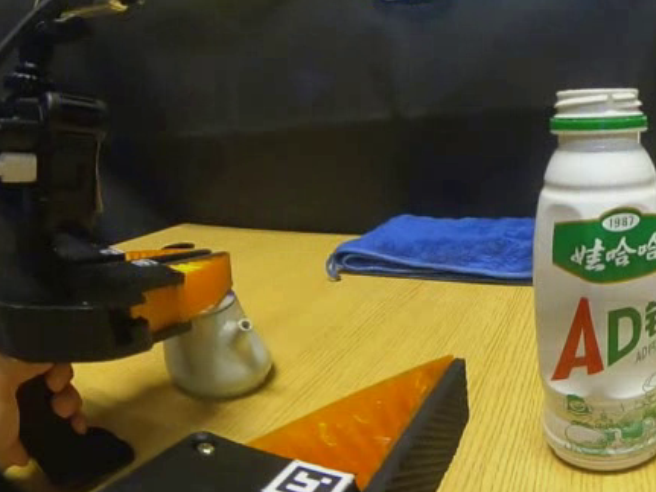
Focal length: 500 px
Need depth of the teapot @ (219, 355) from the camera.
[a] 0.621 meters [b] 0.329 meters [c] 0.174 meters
[b]
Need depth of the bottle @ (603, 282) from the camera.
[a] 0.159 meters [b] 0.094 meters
[a]
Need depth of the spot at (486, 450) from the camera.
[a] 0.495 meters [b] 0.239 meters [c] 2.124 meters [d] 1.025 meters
[b]
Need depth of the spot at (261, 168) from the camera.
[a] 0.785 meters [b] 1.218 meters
[a]
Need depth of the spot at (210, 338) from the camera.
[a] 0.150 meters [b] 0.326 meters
[b]
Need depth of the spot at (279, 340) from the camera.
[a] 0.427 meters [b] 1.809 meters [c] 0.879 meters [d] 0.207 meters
[a]
